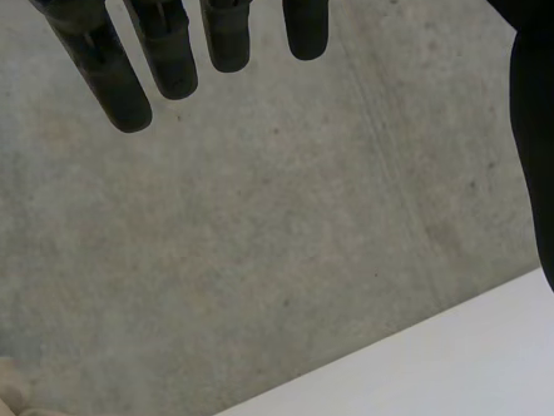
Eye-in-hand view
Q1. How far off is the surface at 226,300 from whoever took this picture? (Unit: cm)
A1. 65.0 cm

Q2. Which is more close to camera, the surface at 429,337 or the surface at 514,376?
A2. The surface at 514,376

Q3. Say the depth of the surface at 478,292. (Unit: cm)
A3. 68.3 cm

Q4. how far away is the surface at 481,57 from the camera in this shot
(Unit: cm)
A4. 68.2 cm

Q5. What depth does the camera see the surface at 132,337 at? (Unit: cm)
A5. 63.9 cm

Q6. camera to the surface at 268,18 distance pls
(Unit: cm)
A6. 65.4 cm

